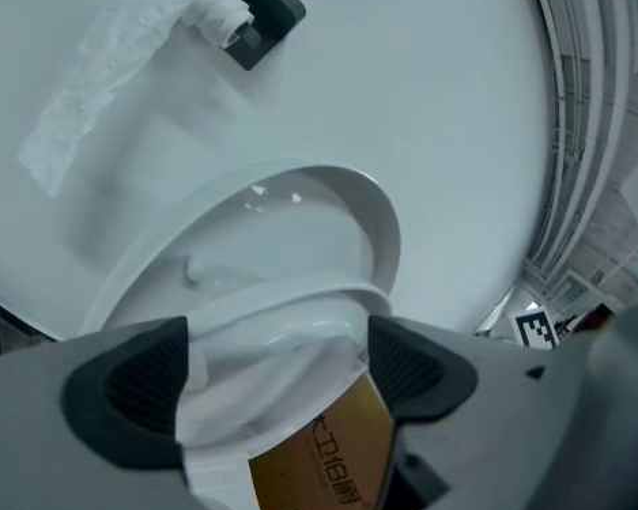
> Let me know the depth of the spot at pixel [135, 114]. (in metres) Answer in JSON.
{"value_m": 0.191}
> Let me know the depth of the spot at pixel [348, 201]. (in metres) Answer in JSON.
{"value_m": 0.225}
> Let me know the depth of the spot at pixel [282, 203]. (in metres) Answer in JSON.
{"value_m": 0.179}
> Let me know the depth of the spot at pixel [244, 94]. (in metres) Answer in JSON.
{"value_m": 0.254}
> Let me know the depth of the spot at pixel [448, 309]. (in metres) Answer in JSON.
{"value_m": 1.313}
> Let me know the depth of the spot at pixel [456, 240]. (in metres) Answer in JSON.
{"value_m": 0.834}
> Can you measure the spot at pixel [282, 203] to the spot at pixel [456, 240]? (in metres) Answer in JSON.
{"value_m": 0.905}
> In this picture, how far from the camera is the spot at pixel [236, 53]? (in metres) Answer in JSON.
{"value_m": 0.201}
